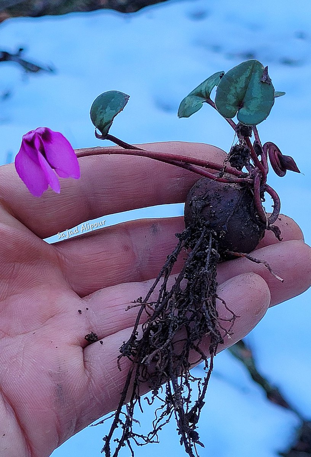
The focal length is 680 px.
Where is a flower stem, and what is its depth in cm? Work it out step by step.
Pixel: (172, 160)
Opposite edges: (76, 150), (253, 180)
Apparent size = √((253 − 76)² + (180 − 150)²) = 180 px
Real size ≈ 6.0 cm
Depth = focal length × real size ÷ apparent size = 680 × 6.0 ÷ 180 = 22.7 cm
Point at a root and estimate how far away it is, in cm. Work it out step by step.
Pixel: (255, 262)
Opposite edges: (226, 251), (283, 279)
Apparent size = √((283 − 226)² + (279 − 251)²) = 64 px
Real size ≈ 2.2 cm
Depth = focal length × real size ÷ apparent size = 680 × 2.2 ÷ 64 = 23.4 cm
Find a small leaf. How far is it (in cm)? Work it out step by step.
Pixel: (245, 93)
Opposite edges: (238, 120), (254, 59)
Apparent size = √((254 − 238)² + (120 − 59)²) = 63 px
Real size ≈ 2.0 cm
Depth = focal length × real size ÷ apparent size = 680 × 2.0 ÷ 63 = 21.6 cm
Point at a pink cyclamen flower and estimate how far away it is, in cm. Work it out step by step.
Pixel: (45, 160)
Opposite edges: (40, 195), (46, 127)
Apparent size = √((46 − 40)² + (195 − 127)²) = 68 px
Real size ≈ 2.1 cm
Depth = focal length × real size ÷ apparent size = 680 × 2.1 ÷ 68 = 21.0 cm
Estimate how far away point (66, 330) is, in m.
0.230
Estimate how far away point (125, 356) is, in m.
0.222
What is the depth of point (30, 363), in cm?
21.9
